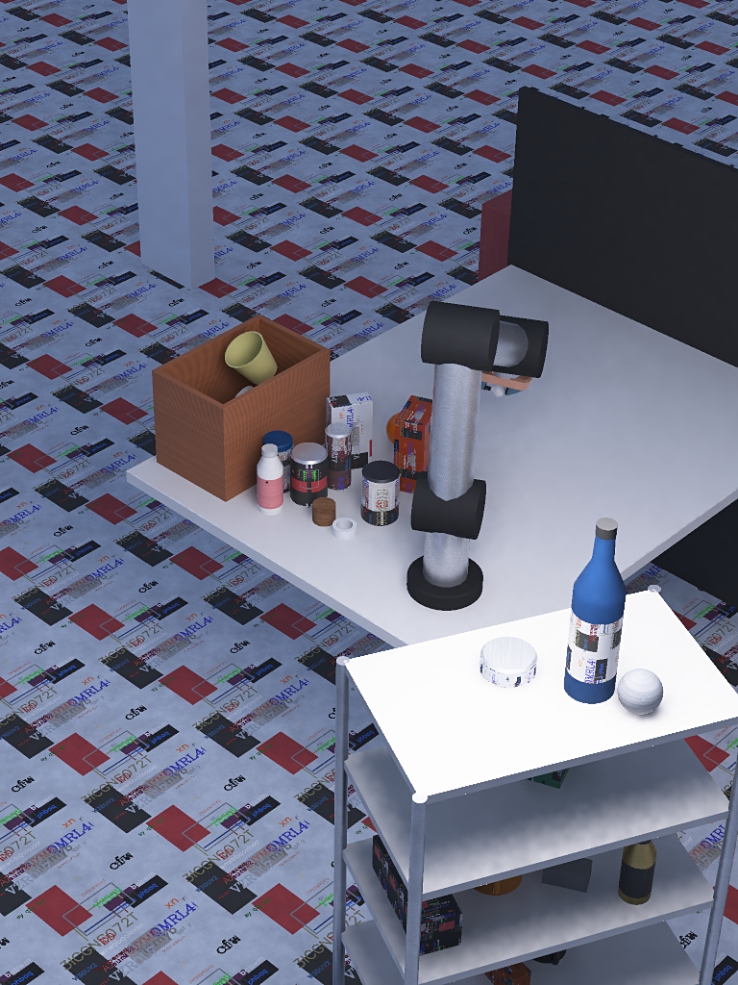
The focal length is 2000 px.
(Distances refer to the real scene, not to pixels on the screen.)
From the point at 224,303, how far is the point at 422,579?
228.5 centimetres

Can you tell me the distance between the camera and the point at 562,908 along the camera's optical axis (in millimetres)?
3133

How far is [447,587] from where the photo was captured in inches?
145.31

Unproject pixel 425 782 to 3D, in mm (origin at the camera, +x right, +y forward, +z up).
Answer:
(79, 2797, -405)

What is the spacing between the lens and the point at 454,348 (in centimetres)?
341.4

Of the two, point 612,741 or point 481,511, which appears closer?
point 612,741

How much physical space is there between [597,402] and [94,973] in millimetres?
1571

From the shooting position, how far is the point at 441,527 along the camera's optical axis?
3601mm

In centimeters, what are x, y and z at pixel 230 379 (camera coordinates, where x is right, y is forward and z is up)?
(-28.6, 411.3, 23.2)

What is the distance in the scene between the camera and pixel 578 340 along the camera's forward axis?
447.7 cm

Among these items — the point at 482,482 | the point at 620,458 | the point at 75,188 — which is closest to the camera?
the point at 482,482

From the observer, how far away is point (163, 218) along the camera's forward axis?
19.085 ft

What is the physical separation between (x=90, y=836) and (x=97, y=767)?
20.3 cm

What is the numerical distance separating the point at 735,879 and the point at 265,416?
1319mm

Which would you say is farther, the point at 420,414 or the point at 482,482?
the point at 420,414

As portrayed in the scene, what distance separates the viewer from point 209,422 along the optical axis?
152.55 inches

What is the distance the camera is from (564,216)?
14.993ft
